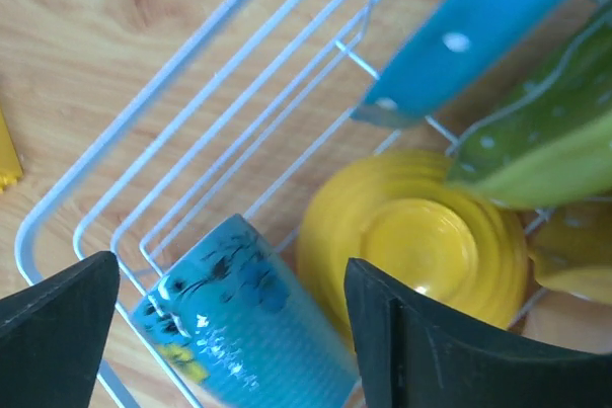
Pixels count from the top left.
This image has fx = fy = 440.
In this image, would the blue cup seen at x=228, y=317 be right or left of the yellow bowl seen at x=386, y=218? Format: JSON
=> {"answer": "left"}
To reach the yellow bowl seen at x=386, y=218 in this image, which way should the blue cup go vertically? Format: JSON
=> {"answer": "up"}
